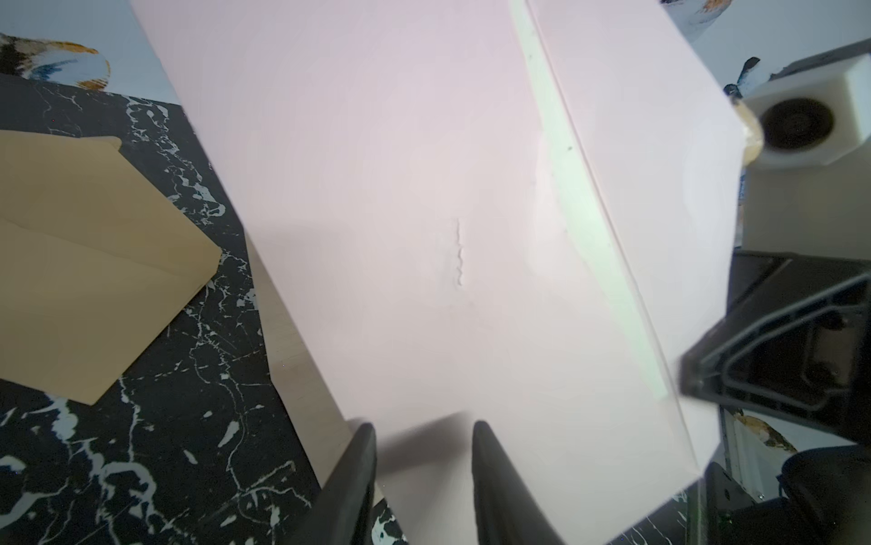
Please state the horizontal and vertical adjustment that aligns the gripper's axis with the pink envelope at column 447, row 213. 0.006 meters right and 0.061 meters up
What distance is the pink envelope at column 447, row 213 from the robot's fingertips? approx. 0.065 meters
